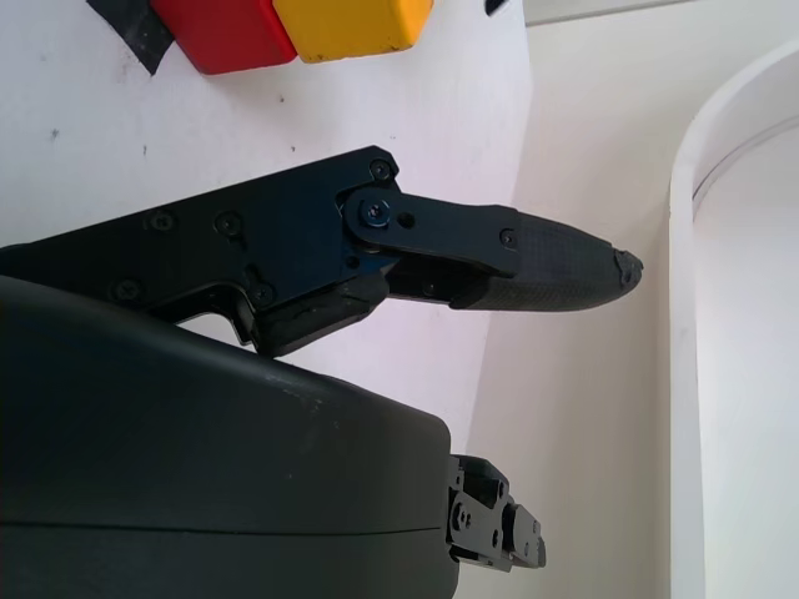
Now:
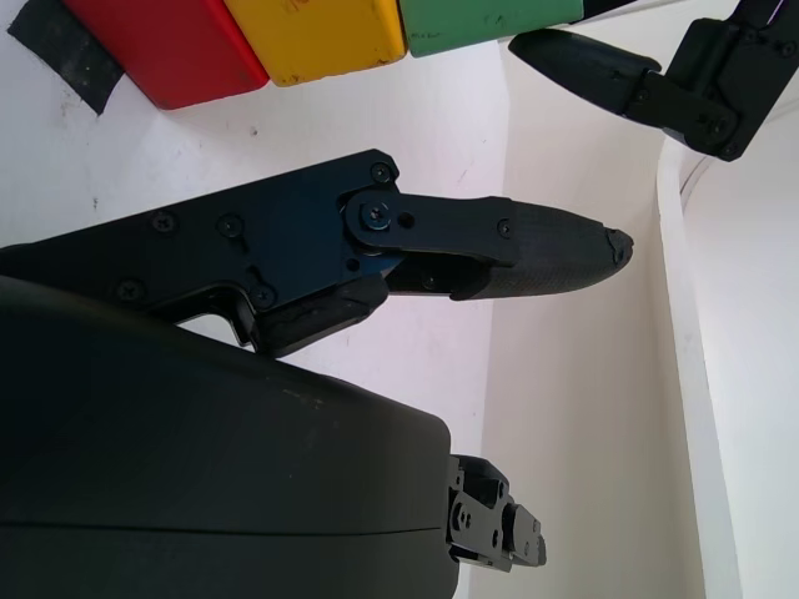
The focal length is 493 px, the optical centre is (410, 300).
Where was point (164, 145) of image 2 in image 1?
[202, 105]
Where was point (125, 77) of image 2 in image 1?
[175, 44]
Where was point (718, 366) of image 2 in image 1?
[711, 364]
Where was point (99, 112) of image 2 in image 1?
[152, 73]
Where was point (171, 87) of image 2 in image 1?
[212, 56]
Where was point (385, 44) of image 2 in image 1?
[397, 33]
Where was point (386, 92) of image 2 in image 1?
[407, 71]
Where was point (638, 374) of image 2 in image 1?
[632, 365]
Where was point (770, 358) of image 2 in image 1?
[763, 361]
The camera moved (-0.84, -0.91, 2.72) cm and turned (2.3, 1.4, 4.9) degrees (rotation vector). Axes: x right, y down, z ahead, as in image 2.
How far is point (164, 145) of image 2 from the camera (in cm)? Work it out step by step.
In image 1: (202, 105)
Lens distortion: small
With the camera's turn undone = (202, 105) rotated by (-2.3, -1.4, -4.9) degrees = (176, 144)
Disparity in x = 176 - 164 = 12 px
Pixels from centre = 176 - 410 = -234 px
Depth = (focal length × move right - pixels from centre × move ahead) / disparity = (493 × (-0.84) - (-234) × 2.72) / 12 = (-414.12 - (-636.48)) / 12 = 222.36 / 12 = 18.5 cm
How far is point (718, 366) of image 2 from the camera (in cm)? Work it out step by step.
In image 1: (711, 364)
Lens distortion: small
With the camera's turn undone = (711, 364) rotated by (-2.3, -1.4, -4.9) degrees = (701, 358)
Disparity in x = 701 - 718 = -17 px
Pixels from centre = 701 - 410 = 291 px
Depth = (focal length × move right - pixels from centre × move ahead) / disparity = (493 × (-0.84) - 291 × 2.72) / (-17) = (-414.12 - 791.52) / (-17) = -1205.64 / (-17) = 70.9 cm
